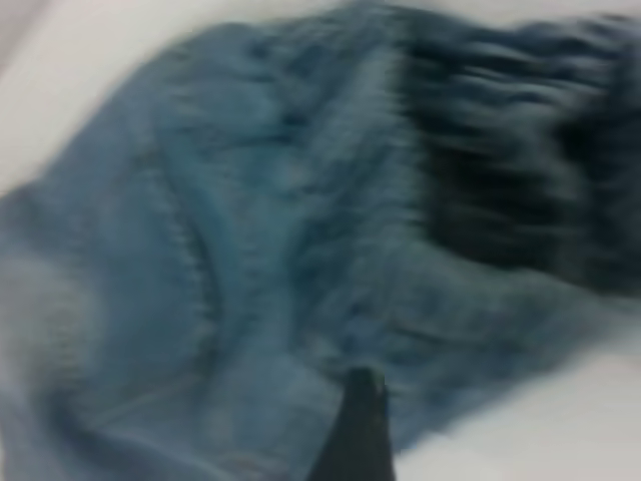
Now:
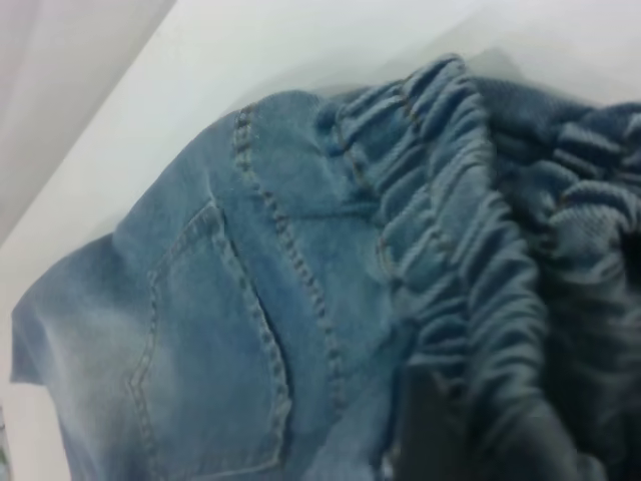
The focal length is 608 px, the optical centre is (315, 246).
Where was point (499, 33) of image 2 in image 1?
out of view
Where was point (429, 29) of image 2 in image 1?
out of view
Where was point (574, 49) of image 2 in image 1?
out of view
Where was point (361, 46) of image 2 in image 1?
out of view
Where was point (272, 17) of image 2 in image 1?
out of view
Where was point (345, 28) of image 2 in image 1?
out of view
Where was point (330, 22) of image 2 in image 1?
out of view
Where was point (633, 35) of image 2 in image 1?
out of view
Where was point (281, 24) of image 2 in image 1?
out of view
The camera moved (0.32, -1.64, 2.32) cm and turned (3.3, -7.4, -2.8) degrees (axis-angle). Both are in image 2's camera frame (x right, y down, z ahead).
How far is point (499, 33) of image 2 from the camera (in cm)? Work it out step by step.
In image 1: out of view, so can't triangulate
Depth ≈ 18.5 cm
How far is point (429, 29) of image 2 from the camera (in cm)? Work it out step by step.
In image 1: out of view, so can't triangulate
Depth ≈ 20.7 cm
